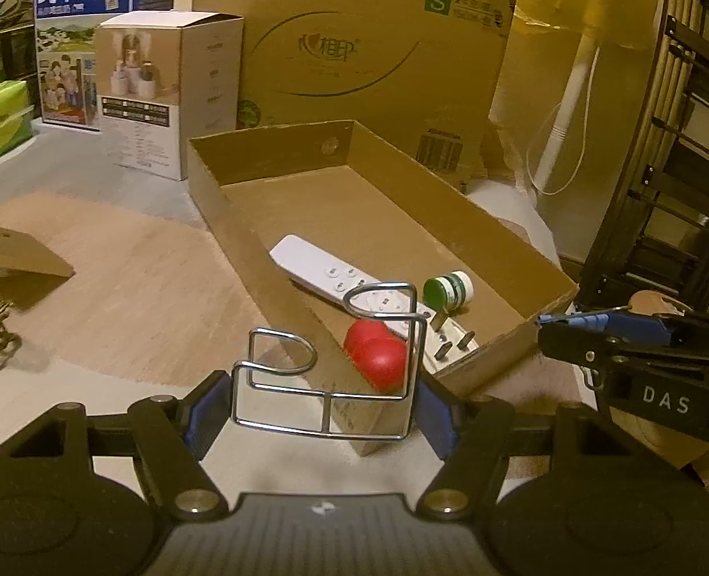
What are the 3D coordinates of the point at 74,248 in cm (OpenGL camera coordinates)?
(-25.8, 3.5, -33.1)

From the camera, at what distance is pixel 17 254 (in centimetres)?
26.6

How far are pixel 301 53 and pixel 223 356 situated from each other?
1.233 ft

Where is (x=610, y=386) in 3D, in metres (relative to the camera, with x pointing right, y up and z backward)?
(0.104, -0.040, -0.147)

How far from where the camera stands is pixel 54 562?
38 mm

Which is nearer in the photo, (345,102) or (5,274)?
(5,274)

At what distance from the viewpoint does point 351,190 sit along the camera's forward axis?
0.487m

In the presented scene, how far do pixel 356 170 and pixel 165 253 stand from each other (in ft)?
0.877

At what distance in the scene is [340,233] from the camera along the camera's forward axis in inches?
16.57

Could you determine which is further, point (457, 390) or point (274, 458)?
point (457, 390)

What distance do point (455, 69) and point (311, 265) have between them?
294 millimetres

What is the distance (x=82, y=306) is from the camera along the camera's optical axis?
286mm

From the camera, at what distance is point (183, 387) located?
25.9cm

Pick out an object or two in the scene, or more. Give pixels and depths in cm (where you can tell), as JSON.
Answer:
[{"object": "bent steel wire rack", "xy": [327, 396]}, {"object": "shallow cardboard tray", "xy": [499, 232], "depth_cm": 37.1}]

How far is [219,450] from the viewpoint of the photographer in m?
0.233

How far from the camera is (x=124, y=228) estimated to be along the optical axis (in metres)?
0.368

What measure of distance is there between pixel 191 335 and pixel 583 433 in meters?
0.270

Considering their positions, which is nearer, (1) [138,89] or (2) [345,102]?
(1) [138,89]
